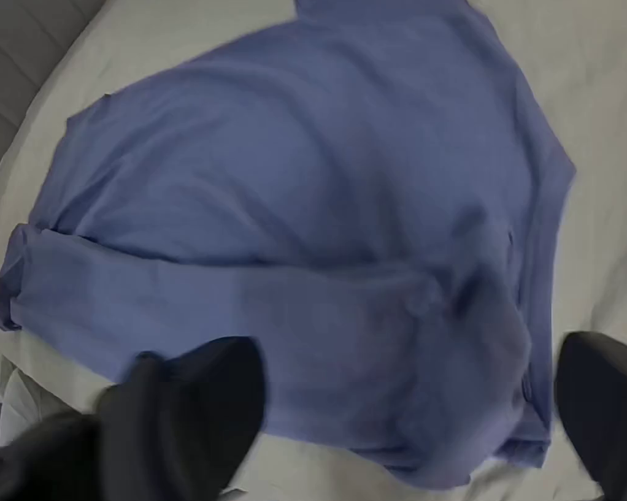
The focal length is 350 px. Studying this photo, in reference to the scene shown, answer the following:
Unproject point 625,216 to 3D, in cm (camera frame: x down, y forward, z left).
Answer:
(-1.3, 15.1, -18.5)

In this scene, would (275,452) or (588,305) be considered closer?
(588,305)

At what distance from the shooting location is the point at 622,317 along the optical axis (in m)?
0.14

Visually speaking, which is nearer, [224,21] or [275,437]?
[275,437]

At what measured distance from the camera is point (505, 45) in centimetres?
21.8

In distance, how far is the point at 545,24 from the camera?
0.682 feet

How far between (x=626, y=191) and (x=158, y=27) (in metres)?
0.69

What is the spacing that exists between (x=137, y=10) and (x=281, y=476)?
0.87m

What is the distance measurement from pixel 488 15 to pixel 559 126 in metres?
0.14

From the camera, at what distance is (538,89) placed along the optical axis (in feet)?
0.65

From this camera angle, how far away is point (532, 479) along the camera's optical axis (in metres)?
0.14

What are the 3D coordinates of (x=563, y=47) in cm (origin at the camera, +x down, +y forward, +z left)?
(-16.1, 19.5, -19.6)

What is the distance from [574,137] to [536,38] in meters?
0.11

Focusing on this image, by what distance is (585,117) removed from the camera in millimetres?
176

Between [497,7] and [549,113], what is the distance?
0.454 feet

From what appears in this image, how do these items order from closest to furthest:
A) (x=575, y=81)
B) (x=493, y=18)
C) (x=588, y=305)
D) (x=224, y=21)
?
(x=588, y=305)
(x=575, y=81)
(x=493, y=18)
(x=224, y=21)

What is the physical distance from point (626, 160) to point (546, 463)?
0.20m

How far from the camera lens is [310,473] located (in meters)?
0.19

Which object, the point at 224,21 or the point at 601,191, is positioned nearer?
the point at 601,191

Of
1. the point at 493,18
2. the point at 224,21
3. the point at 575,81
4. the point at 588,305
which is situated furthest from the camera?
the point at 224,21

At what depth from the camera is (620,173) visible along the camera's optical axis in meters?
0.16

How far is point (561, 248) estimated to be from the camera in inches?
6.54

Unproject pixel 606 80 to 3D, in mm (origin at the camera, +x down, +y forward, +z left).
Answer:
(-123, 173, -216)
